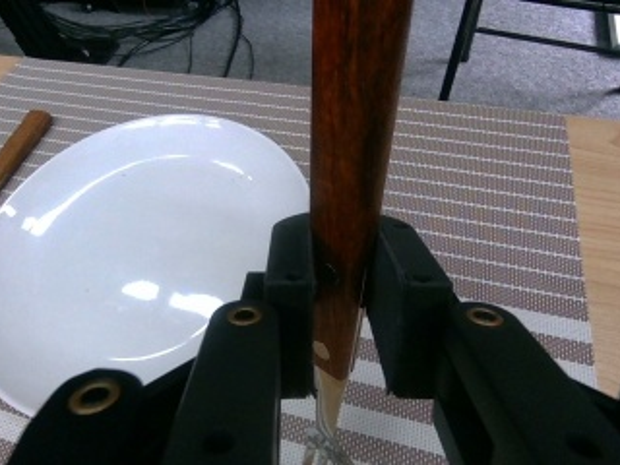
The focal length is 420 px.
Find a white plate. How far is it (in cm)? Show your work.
Location: (124, 241)
Opposite edges: (3, 398), (227, 121)
Size in pixels = √((227 − 3)² + (398 − 121)²) = 356 px
Physical size ≈ 20.0 cm
Depth = focal length × physical size / size in pixels = 420 × 20.0 / 356 = 23.6 cm
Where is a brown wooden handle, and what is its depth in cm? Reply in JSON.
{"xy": [359, 26], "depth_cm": 6.5}
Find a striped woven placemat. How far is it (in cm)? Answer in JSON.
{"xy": [479, 183], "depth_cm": 26.6}
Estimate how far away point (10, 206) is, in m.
0.264
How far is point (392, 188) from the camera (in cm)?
26.9
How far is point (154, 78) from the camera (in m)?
0.351
